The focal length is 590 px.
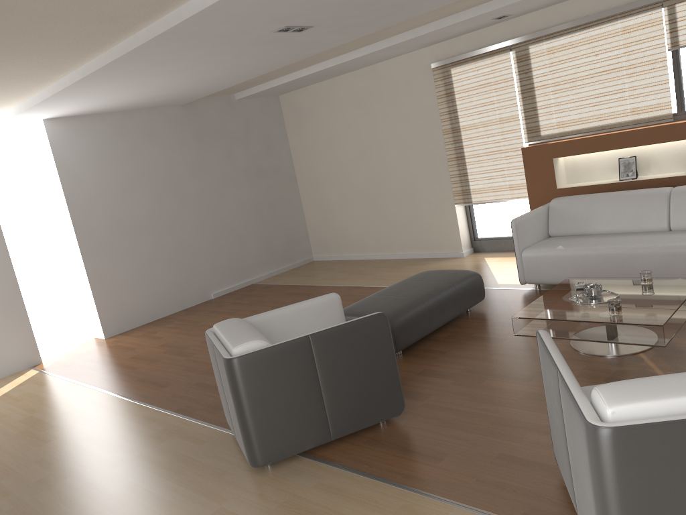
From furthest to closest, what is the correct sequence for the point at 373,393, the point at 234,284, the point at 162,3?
1. the point at 234,284
2. the point at 162,3
3. the point at 373,393

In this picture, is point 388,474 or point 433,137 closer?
point 388,474

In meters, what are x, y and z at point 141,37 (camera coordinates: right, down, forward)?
(-1.35, -1.47, 3.98)

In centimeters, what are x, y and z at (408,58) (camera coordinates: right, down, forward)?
(78, -237, 707)

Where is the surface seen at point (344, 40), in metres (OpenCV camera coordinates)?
(0.01, -1.97, 5.39)

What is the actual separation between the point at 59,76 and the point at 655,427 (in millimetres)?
4905

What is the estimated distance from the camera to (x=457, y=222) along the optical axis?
721cm

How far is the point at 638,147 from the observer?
5757 mm

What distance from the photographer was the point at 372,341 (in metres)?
3.24

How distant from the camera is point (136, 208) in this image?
23.4 ft

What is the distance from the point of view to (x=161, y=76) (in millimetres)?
5293

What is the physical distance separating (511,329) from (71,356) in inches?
181

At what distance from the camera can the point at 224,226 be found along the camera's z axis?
801cm

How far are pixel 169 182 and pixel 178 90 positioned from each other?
1.45 metres

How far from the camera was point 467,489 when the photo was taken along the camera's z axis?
2625mm

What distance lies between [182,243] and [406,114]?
3249mm

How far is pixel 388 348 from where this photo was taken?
10.8ft

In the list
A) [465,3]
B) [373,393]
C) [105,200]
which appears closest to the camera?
[373,393]

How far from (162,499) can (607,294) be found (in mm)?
2964

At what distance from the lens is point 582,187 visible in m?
5.97

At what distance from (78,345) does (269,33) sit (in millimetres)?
4303

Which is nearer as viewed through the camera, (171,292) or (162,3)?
(162,3)

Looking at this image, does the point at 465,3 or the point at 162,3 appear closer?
the point at 162,3
